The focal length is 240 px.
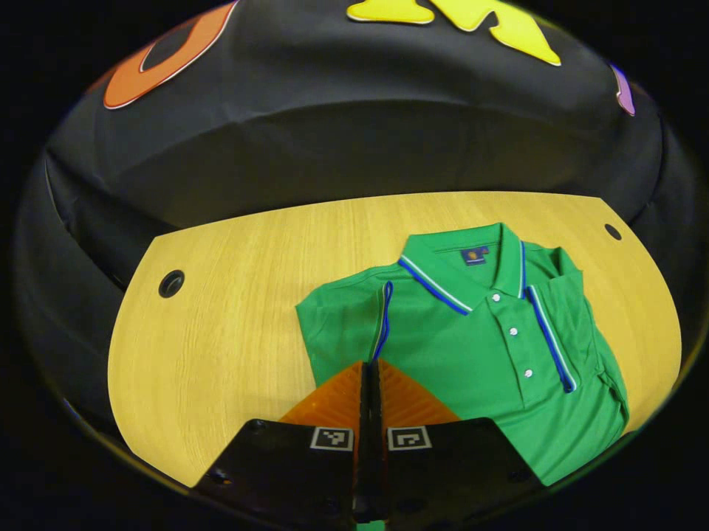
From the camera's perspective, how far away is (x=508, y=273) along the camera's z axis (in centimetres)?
23.8

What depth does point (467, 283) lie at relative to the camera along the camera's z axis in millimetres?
239

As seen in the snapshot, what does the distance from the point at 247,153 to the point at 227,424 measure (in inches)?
15.17

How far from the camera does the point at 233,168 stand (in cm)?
30.5

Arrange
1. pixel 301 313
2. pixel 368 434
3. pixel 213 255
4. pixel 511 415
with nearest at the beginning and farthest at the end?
pixel 368 434
pixel 511 415
pixel 301 313
pixel 213 255

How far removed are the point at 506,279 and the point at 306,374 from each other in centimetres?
24.5

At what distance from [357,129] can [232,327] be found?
326mm

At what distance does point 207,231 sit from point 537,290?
514mm

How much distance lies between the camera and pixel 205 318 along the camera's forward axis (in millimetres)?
244

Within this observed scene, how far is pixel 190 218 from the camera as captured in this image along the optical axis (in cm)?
36.9

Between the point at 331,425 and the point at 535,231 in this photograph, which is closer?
the point at 331,425

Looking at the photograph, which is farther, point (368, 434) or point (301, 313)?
point (301, 313)

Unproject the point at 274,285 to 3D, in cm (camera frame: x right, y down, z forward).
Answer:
(-9.7, 2.6, 27.4)

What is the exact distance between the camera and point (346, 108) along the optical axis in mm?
247

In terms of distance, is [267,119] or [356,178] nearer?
[267,119]

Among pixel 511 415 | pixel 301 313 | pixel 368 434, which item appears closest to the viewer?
pixel 368 434

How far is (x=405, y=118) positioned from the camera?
0.262 metres

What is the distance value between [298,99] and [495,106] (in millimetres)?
287

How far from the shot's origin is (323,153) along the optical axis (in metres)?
0.306

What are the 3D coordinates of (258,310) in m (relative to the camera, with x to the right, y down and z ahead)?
(-0.110, 0.058, 0.249)

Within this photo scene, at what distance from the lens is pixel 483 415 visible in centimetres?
14.3

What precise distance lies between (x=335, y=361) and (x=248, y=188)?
32.2 cm

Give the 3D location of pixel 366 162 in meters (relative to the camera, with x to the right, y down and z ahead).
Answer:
(0.016, -0.176, 0.324)
